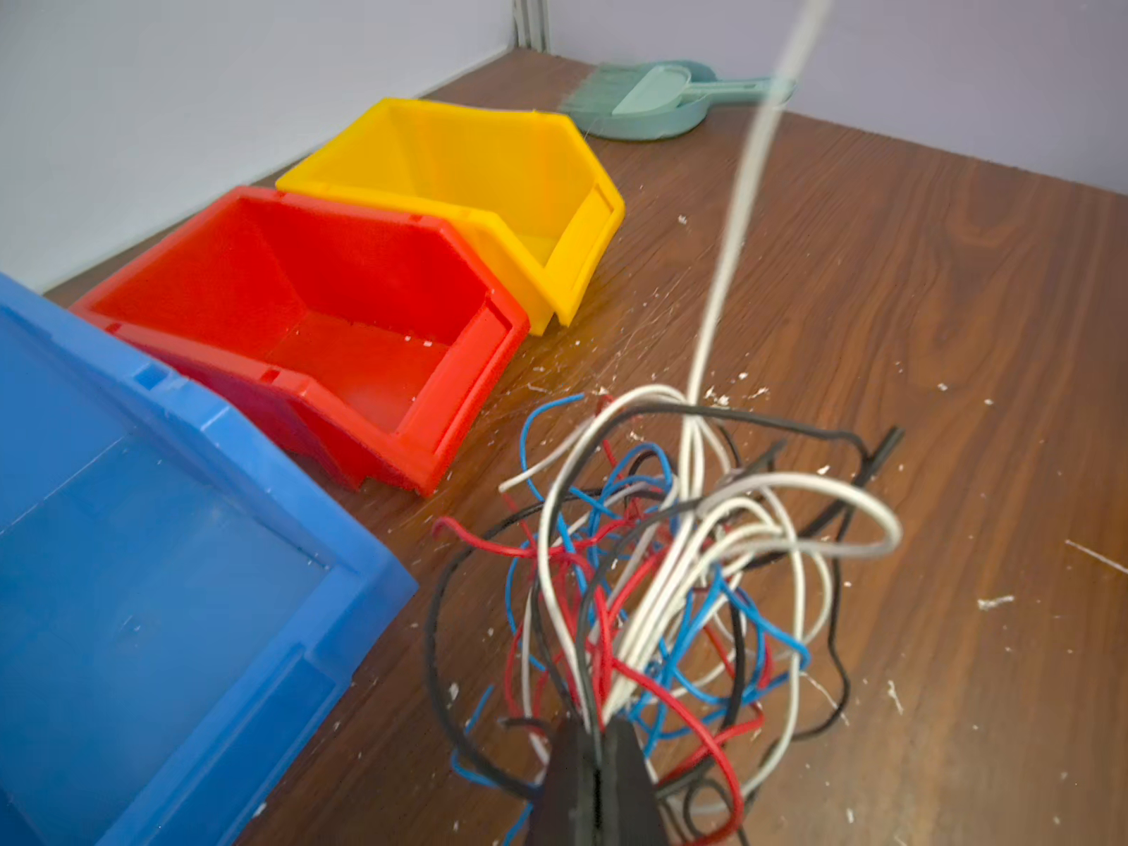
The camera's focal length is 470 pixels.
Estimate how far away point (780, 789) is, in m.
0.178
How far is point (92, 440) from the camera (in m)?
0.264
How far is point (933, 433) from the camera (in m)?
0.263
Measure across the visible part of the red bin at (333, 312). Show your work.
True size ≈ 18.9 cm
Edges: (189, 220), (478, 409)
Size in the image = √((478 - 189)² + (409 - 220)²) = 345 px
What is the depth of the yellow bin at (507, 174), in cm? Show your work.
True size ≈ 18.9 cm
Edges: (361, 118), (602, 253)
Size in the image = √((602 - 361)² + (253 - 118)²) = 276 px
Distance from the camera = focal length × true size / size in the image = 470 × 18.9 / 276 = 32.2 cm
